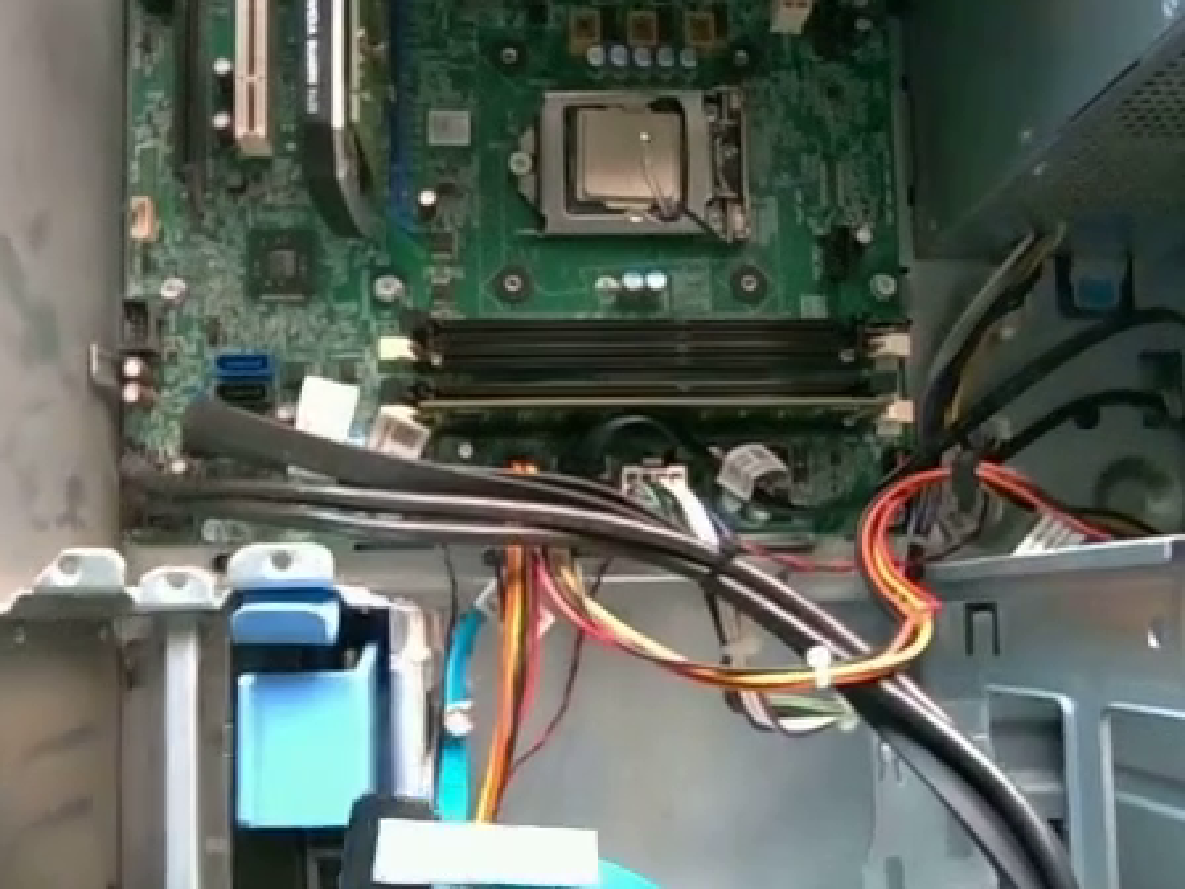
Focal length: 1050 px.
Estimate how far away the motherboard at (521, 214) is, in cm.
33.8
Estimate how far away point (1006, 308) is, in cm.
32.7
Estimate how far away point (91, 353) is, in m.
0.306
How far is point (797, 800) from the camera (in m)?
0.349
